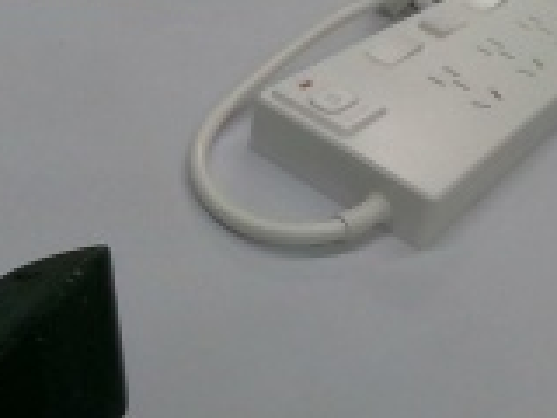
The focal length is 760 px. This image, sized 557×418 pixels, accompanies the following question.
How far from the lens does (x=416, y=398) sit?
22.4cm

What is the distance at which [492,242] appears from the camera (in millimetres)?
283

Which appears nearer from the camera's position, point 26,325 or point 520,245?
point 26,325

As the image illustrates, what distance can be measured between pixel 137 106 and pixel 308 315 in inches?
5.18

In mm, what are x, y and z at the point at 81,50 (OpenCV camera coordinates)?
(-87, -71, 356)

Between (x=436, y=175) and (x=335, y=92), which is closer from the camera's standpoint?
(x=436, y=175)

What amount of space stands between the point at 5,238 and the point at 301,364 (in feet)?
0.352

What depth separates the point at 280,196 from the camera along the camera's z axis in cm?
29.1

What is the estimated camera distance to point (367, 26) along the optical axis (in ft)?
1.342

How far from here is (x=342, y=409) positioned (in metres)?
0.219

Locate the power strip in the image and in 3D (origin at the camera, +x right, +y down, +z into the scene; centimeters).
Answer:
(450,102), at (7.3, -4.4, 31.1)

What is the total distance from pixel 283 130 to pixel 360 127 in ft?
0.099

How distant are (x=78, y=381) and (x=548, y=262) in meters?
0.228

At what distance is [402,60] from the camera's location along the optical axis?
0.332 metres

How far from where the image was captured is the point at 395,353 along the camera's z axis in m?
0.237

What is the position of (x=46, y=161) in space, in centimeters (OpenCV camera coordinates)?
(-8.4, -1.7, 29.3)

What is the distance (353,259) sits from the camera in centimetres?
26.8

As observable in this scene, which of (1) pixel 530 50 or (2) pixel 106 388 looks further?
(1) pixel 530 50
